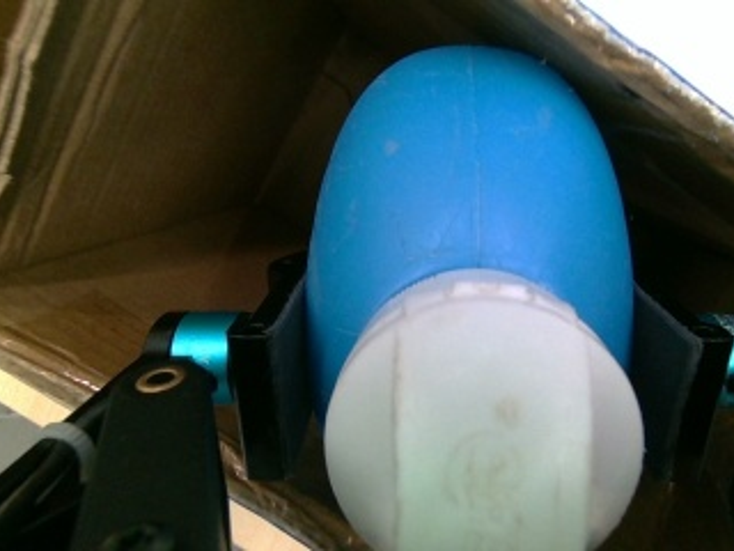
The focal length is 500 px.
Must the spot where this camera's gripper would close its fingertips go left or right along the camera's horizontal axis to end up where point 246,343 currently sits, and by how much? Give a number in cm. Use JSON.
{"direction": "left", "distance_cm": 3.8}

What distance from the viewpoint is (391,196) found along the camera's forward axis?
7.7cm

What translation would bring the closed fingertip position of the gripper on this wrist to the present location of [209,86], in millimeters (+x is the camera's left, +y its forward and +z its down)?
(63, 29, -60)

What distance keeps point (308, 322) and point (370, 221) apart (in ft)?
0.08

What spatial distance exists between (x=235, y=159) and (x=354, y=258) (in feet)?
0.43

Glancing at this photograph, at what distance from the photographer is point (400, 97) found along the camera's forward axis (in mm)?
85

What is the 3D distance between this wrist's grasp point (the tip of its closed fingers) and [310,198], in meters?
0.15

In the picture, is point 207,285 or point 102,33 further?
point 207,285

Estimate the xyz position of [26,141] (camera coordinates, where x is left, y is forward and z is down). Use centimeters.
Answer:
(5.7, 8.8, -2.2)

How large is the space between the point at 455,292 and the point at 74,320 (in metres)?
0.09

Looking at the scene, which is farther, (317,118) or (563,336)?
(317,118)

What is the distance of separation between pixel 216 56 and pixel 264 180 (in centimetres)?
11.0

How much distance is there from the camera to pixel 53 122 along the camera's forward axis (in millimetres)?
93

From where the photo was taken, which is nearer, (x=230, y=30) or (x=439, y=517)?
(x=439, y=517)

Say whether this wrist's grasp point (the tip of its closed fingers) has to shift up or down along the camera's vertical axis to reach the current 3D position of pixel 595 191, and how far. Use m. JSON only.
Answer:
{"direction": "up", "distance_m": 0.021}

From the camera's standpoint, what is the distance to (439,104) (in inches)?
3.21

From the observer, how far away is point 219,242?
192 mm

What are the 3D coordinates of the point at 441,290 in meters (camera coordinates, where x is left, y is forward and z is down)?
(-0.009, 0.062, 0.002)

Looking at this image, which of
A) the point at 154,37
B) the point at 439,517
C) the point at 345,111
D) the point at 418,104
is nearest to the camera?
the point at 439,517

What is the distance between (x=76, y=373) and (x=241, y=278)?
8.2 centimetres

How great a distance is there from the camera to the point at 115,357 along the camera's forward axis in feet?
0.37

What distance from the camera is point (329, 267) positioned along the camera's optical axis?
0.273 ft

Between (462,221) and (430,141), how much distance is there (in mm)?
16

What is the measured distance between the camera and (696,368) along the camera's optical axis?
0.07m

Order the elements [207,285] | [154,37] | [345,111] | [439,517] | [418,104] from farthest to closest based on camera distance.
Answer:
[345,111]
[207,285]
[154,37]
[418,104]
[439,517]

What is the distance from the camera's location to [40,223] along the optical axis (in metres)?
0.11

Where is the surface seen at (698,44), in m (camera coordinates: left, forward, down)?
(-0.142, 0.199, -0.099)
